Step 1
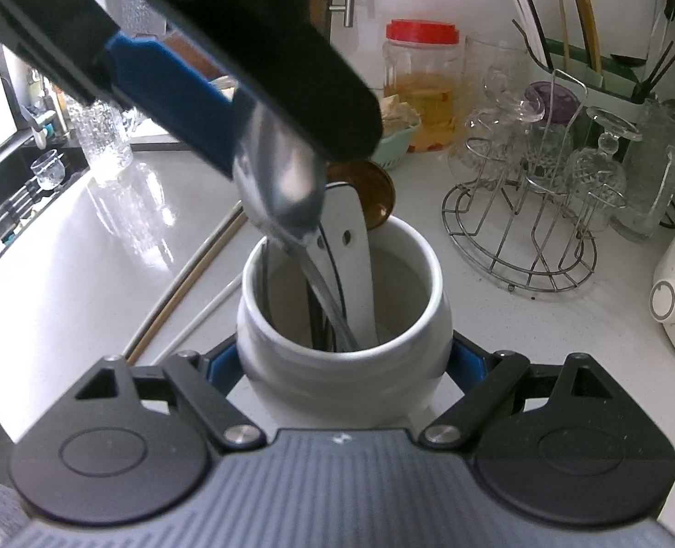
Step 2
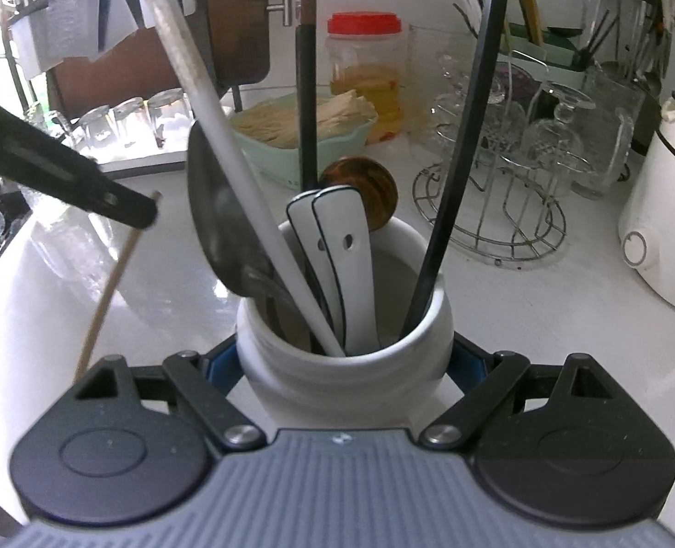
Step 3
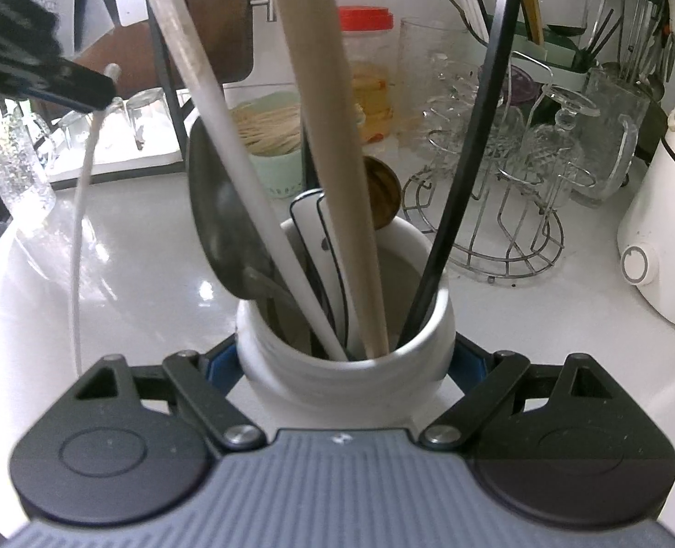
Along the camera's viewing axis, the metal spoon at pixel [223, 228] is 8.0 centimeters out.
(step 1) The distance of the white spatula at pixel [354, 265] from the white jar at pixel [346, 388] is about 3.7 centimeters.
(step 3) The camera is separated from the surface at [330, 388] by 9.0 centimeters.
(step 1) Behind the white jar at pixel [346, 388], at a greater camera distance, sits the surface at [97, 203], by 29.2 centimeters.
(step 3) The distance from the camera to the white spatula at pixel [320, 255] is 9.9 centimeters.
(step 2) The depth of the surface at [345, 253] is 10.1 centimeters.
